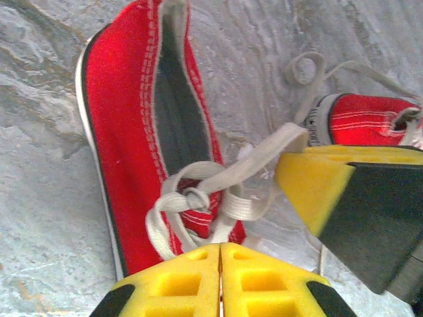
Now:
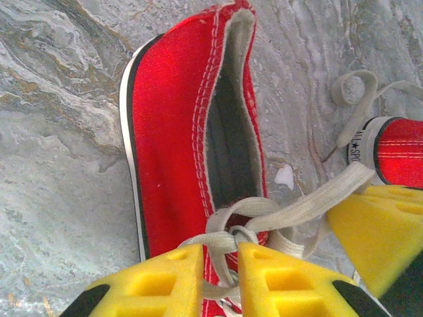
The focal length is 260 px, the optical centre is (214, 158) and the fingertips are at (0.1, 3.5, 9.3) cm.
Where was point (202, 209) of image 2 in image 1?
[157, 177]
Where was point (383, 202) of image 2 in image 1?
[319, 156]
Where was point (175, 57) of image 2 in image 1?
[119, 41]
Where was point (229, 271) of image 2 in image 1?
[186, 230]
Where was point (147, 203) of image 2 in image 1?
[110, 181]
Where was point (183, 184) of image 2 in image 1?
[138, 157]
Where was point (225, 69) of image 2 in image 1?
[167, 49]
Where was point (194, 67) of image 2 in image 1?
[136, 48]
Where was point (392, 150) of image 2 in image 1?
[342, 122]
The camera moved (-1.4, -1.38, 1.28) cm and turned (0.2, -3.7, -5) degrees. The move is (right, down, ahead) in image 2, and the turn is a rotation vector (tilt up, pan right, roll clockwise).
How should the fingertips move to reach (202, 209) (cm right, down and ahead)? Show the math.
Match in image 1: (157, 177)
Lens distortion: small
Without the rotation = (157, 177) rotated by (-0.2, 3.7, 5) degrees = (173, 173)
Parallax in y = 173 - 209 = -36 px
Pixels from centre = 173 - 158 = 15 px
Depth = (focal length * move down - pixels from centre * move ahead) / parallax = (260 * (-1.38) - 15 * 1.28) / (-36) = (-358.8 - 19.2) / (-36) = -378 / (-36) = 10.5 cm
Right of the camera = (x - centre x) * depth / focal length = (202 - 214) * 10.5 / 260 = -0.5 cm
Down from the camera = (y - centre y) * depth / focal length = (209 - 158) * 10.5 / 260 = 2.1 cm
Offset = (right, down, depth) - fingertips = (-0.5, 2.1, 10.5) - (0.1, 3.5, 9.3) = (-0.6, -1.4, 1.2) cm
Between the fingers? no
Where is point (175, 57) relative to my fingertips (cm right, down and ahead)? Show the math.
Match in image 1: (119, 41)
Lens distortion: small
Without the rotation = (119, 41) rotated by (-0.2, 3.7, 5) degrees = (148, 37)
Parallax in x = 148 - 175 = -27 px
Pixels from centre = 148 - 214 = -66 px
Depth = (focal length * move right - pixels from centre * move ahead) / parallax = (260 * (-1.4) - (-66) * 1.28) / (-27) = (-364 - (-84.48)) / (-27) = -279.52 / (-27) = 10.4 cm
Right of the camera = (x - centre x) * depth / focal length = (175 - 214) * 10.4 / 260 = -1.6 cm
Down from the camera = (y - centre y) * depth / focal length = (57 - 158) * 10.4 / 260 = -4.0 cm
Offset = (right, down, depth) - fingertips = (-1.6, -4.0, 10.4) - (0.1, 3.5, 9.3) = (-1.7, -7.5, 1.1) cm
Between the fingers? no
